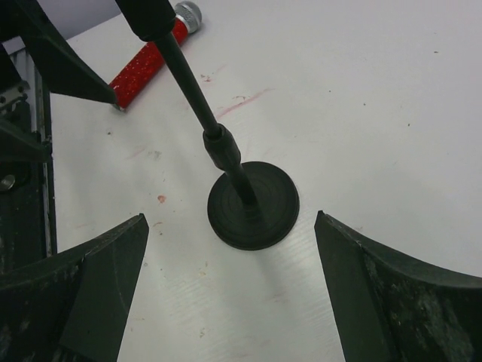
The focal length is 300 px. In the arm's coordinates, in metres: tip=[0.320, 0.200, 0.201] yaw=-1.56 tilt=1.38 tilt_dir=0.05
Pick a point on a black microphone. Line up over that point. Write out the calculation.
Black microphone: at (253, 201)
Where the gripper would land: (275, 285)
Offset right in the picture: about -0.017 m
Offset up in the picture: about 0.090 m
Picture right, in the arm's axes = (cos(yaw), sin(yaw)) = (cos(-1.56), sin(-1.56)) = (0.011, -1.000)
Picture up, in the arm's axes = (-sin(yaw), cos(yaw)) = (1.000, 0.011)
Move = offset right * picture right + offset up * picture up = -0.017 * (0.011, -1.000) + 0.090 * (1.000, 0.011) = (0.090, 0.018) m
Goal = tip + move = (0.320, 0.200) + (0.090, 0.018) = (0.410, 0.218) m
Distance to move = sqrt(0.090^2 + 0.018^2) = 0.092 m
Lined up before moving (within 0.02 m)? 0.092 >= 0.02, so no
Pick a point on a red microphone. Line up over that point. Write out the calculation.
Red microphone: at (144, 65)
Where the gripper would land: (275, 285)
Offset right in the picture: about -0.188 m
Offset up in the picture: about 0.347 m
Picture right, in the arm's axes = (cos(yaw), sin(yaw)) = (cos(-1.56), sin(-1.56)) = (0.011, -1.000)
Picture up, in the arm's axes = (-sin(yaw), cos(yaw)) = (1.000, 0.011)
Move = offset right * picture right + offset up * picture up = -0.188 * (0.011, -1.000) + 0.347 * (1.000, 0.011) = (0.345, 0.192) m
Goal = tip + move = (0.320, 0.200) + (0.345, 0.192) = (0.665, 0.392) m
Distance to move = sqrt(0.345^2 + 0.192^2) = 0.395 m
Lined up before moving (within 0.02 m)? 0.395 >= 0.02, so no
